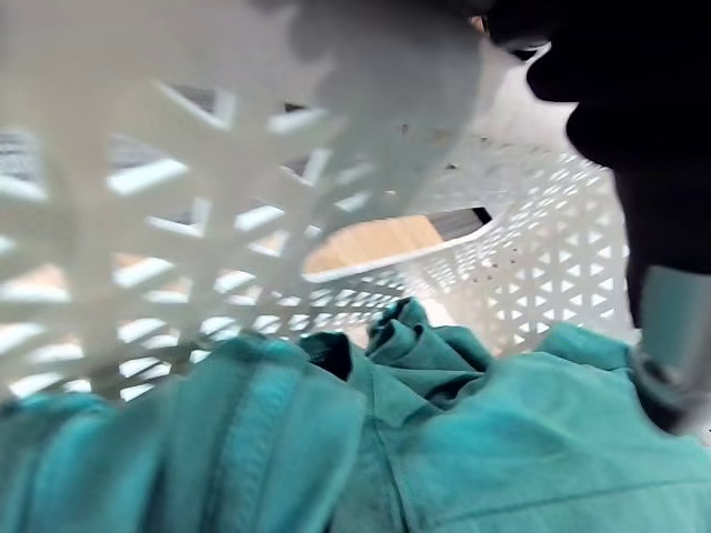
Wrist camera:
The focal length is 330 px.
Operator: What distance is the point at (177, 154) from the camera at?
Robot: 3.9 centimetres.
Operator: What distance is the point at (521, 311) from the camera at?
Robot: 22.6 centimetres.
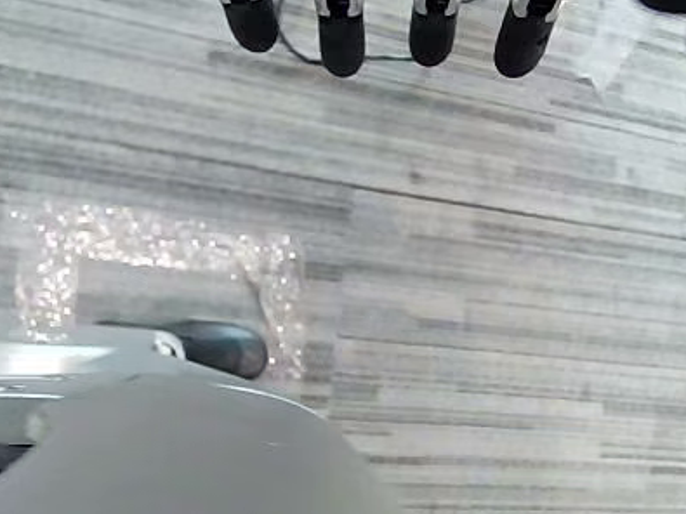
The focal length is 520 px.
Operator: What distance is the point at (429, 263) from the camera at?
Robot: 62.6 centimetres.
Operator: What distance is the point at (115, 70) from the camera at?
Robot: 56.0 centimetres.
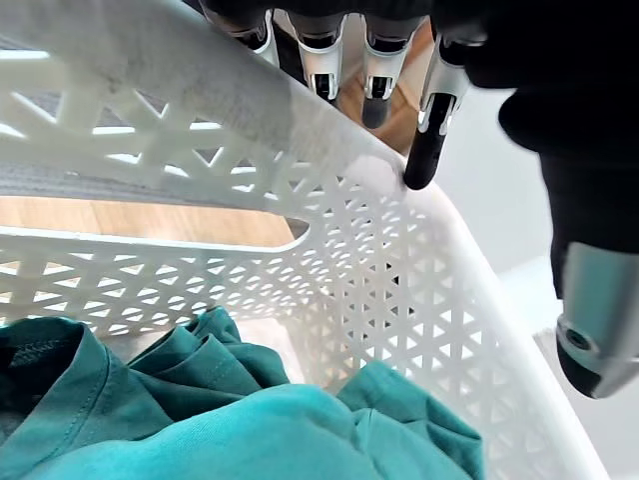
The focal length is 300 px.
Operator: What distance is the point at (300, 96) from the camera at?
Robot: 7.6 centimetres.
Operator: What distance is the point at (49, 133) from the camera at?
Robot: 5.8 centimetres.
